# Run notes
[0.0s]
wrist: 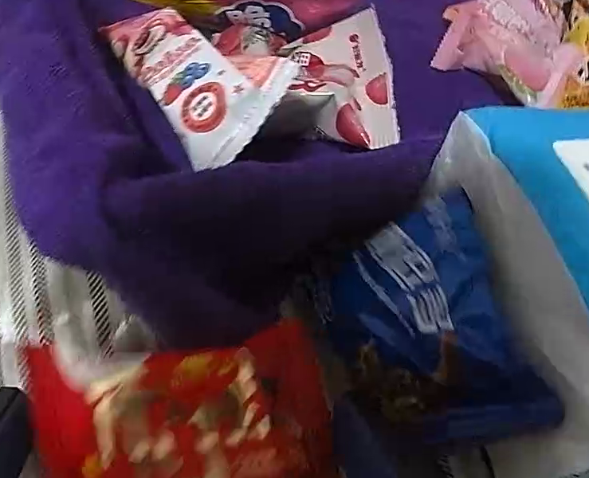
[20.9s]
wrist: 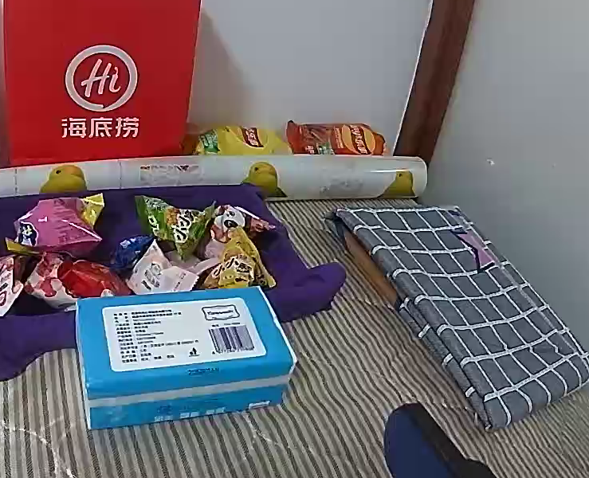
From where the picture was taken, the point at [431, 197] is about 36.9 inches away.
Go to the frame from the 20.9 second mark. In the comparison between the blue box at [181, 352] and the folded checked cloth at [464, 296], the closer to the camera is the blue box.
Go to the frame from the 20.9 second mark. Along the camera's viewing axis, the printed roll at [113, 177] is 21.1 inches out.
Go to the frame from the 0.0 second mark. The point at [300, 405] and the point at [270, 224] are 1.6 inches apart.
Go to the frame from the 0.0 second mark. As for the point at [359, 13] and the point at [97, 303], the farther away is the point at [359, 13].
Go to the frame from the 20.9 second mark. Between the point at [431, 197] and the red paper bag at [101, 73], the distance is 25.8 inches.
